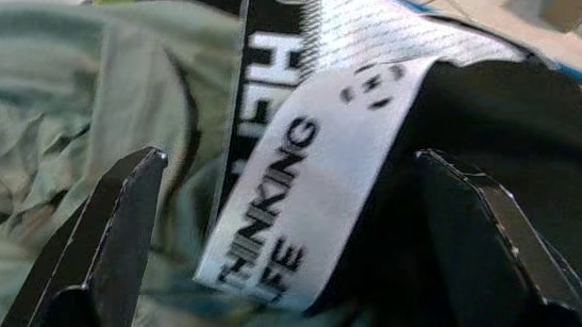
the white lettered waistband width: 1.3 inches.
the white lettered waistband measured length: 3.0 inches.
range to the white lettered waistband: 4.7 inches.
